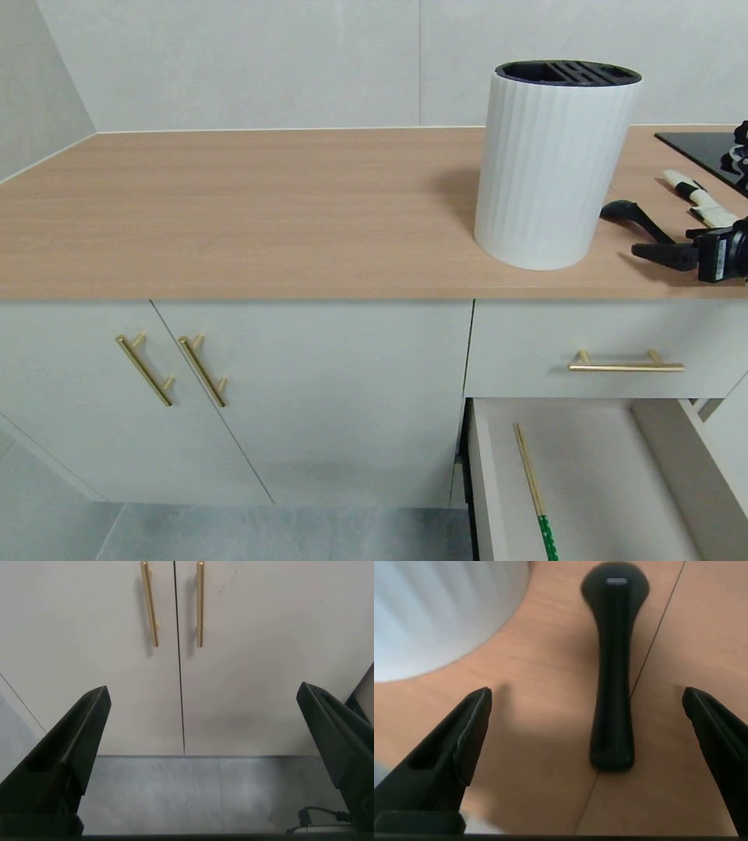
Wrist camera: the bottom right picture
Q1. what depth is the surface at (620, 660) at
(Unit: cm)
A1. ~15.0 cm

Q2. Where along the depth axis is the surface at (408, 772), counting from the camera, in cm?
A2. ~7.6 cm

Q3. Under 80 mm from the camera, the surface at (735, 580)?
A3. no

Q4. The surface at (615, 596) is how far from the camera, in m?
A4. ~0.170 m

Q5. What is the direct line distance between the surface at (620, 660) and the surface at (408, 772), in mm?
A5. ~118 mm

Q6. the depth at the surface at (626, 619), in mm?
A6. ~164 mm

